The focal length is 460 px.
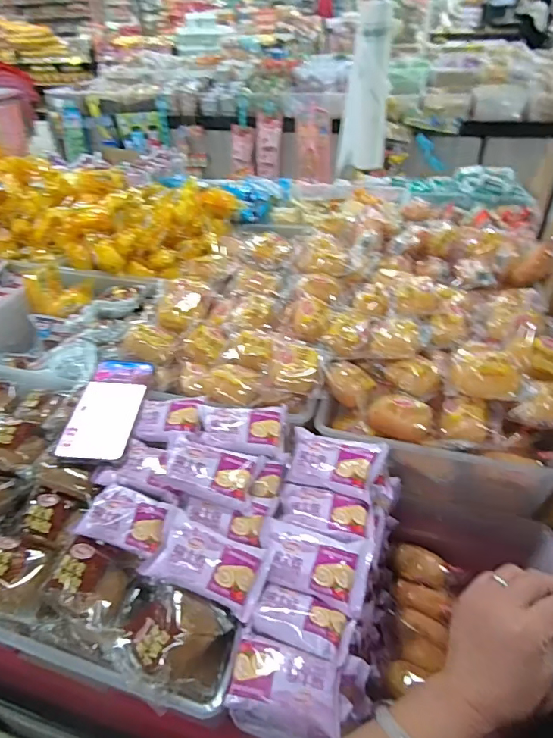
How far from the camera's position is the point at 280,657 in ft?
1.248

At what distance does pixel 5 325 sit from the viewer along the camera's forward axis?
83.6cm

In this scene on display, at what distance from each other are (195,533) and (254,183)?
0.872 m

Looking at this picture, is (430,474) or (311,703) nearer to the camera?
(311,703)

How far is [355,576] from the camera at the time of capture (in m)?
0.412

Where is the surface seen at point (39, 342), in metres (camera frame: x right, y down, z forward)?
(-0.400, -0.042, 0.788)

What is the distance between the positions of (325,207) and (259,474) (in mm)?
892

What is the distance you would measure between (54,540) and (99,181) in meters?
0.775

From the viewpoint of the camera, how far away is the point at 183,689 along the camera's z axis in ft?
1.274

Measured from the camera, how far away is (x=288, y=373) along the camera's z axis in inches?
22.27

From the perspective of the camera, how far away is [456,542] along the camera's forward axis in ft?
1.846

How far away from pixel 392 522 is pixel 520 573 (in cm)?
15.4

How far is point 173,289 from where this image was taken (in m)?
0.741

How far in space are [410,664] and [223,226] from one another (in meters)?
0.834

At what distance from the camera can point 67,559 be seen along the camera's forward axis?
44.1 centimetres

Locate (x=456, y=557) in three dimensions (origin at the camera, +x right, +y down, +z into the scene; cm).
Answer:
(22.4, 23.5, 55.7)

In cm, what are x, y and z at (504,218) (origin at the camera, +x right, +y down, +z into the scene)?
(51.6, -33.7, 107.3)

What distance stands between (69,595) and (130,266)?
0.615 meters

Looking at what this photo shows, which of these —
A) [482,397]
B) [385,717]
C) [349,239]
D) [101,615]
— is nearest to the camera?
[385,717]

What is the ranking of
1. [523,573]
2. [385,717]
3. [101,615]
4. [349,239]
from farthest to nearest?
[349,239]
[101,615]
[523,573]
[385,717]

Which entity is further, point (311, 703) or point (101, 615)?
point (101, 615)

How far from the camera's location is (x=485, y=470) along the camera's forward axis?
1.701ft

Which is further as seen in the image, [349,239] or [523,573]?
[349,239]
